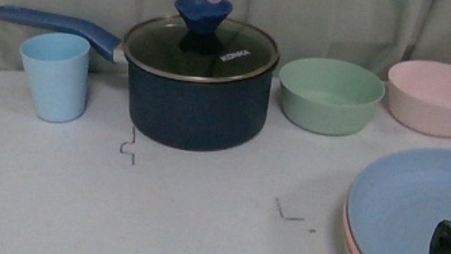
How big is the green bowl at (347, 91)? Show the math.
Real size ≈ 11.2 cm
Edge pixels: (281, 96), (382, 96)
Apparent size = 382 − 281 = 101 px
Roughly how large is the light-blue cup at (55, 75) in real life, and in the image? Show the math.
Real size ≈ 10.4 cm
Edge pixels: (55, 33), (55, 122)
Apparent size = 122 − 33 = 89 px
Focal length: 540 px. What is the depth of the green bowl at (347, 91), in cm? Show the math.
Distance from the camera = focal length × real size ÷ apparent size = 540 × 11.2 ÷ 101 = 59.9 cm
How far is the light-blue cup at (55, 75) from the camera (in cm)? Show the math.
Distance from the camera = focal length × real size ÷ apparent size = 540 × 10.4 ÷ 89 = 63.1 cm
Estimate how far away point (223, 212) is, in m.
0.494
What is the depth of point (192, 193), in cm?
51.6
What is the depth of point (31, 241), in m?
0.459
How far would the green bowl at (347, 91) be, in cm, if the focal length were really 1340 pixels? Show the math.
Distance from the camera = focal length × real size ÷ apparent size = 1340 × 11.2 ÷ 101 = 148.6 cm
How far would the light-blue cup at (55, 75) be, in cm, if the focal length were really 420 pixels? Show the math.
Distance from the camera = focal length × real size ÷ apparent size = 420 × 10.4 ÷ 89 = 49.1 cm
